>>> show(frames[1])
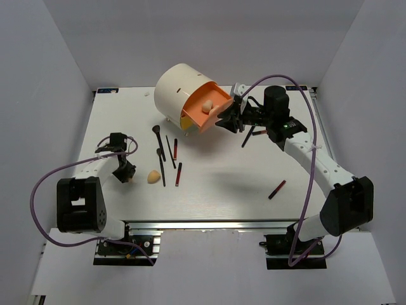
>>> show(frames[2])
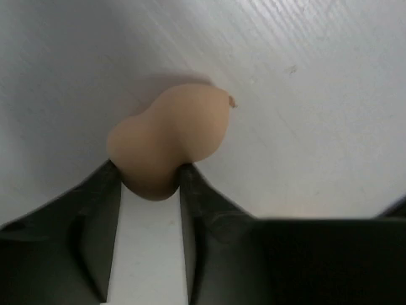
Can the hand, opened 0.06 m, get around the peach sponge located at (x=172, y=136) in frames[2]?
Yes.
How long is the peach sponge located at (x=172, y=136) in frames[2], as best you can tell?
0.053 m.
